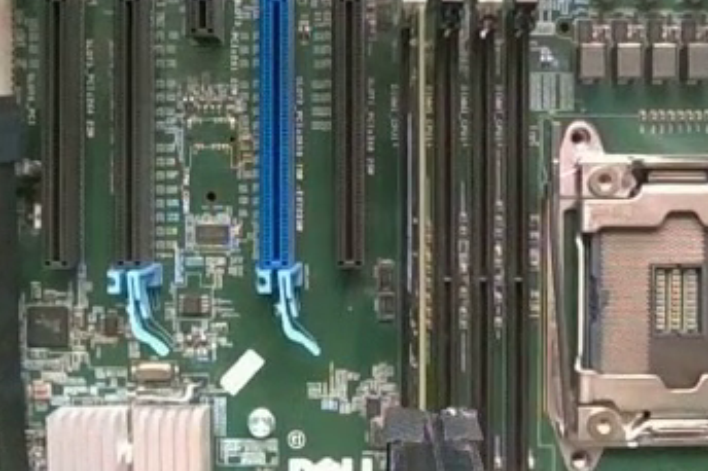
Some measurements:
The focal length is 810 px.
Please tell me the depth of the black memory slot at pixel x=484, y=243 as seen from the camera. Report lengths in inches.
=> 9.2 in
